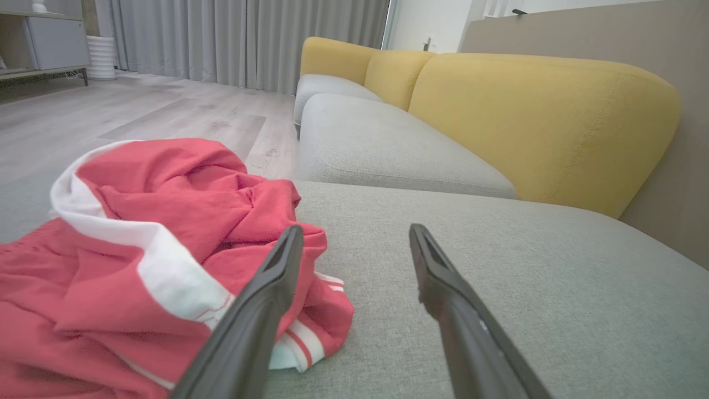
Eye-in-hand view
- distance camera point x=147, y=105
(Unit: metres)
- 1.849 metres
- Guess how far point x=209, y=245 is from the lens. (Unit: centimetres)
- 15.7 centimetres
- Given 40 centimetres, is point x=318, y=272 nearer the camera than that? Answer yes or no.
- yes
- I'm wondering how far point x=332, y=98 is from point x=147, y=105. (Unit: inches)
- 58.9 inches
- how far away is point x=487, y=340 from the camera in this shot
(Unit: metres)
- 0.062 metres
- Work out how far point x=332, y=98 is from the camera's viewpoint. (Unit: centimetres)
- 125.7 centimetres
